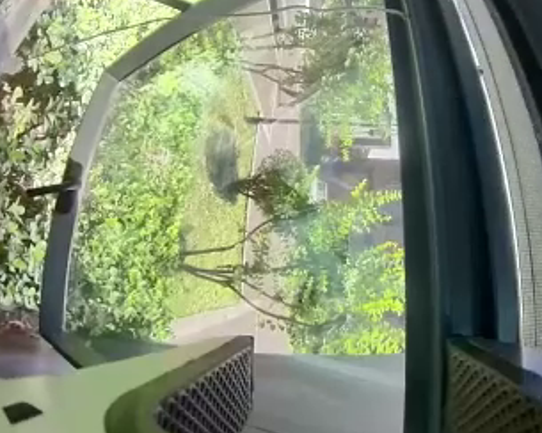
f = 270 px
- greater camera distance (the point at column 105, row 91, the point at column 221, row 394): the point at column 105, row 91
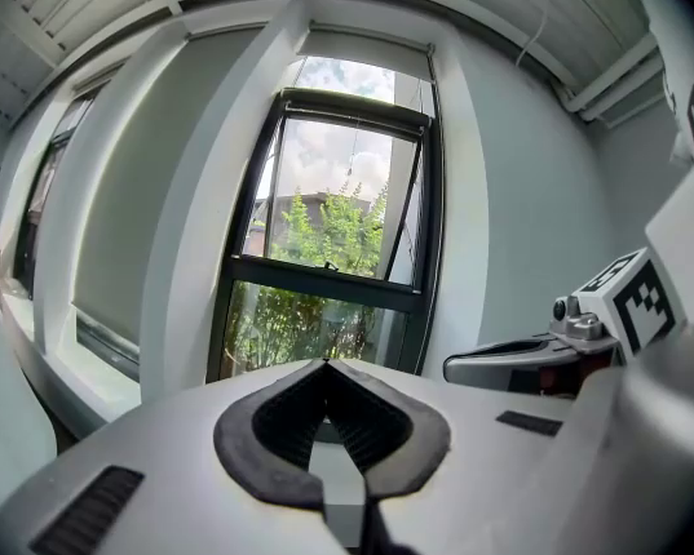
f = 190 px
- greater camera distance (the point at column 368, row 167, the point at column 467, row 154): the point at column 368, row 167
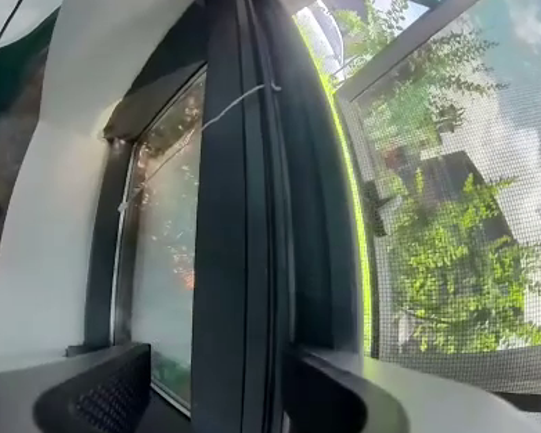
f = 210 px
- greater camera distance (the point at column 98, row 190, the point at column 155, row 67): the point at column 98, row 190
